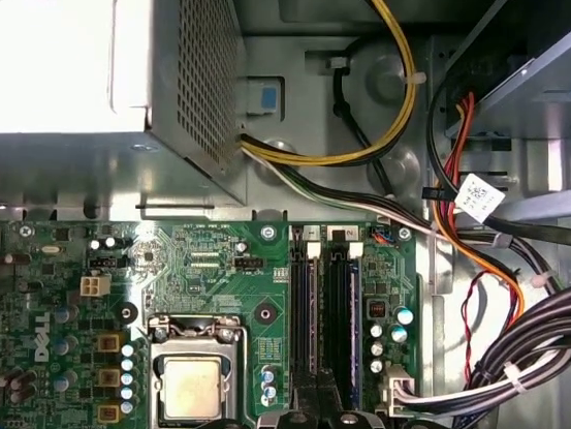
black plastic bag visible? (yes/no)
No
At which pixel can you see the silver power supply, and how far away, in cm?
(97, 70), 8.1 cm
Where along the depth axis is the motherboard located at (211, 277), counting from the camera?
About 21.9 cm
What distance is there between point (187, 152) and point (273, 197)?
About 12.3 cm
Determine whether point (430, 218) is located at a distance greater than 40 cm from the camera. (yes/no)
No
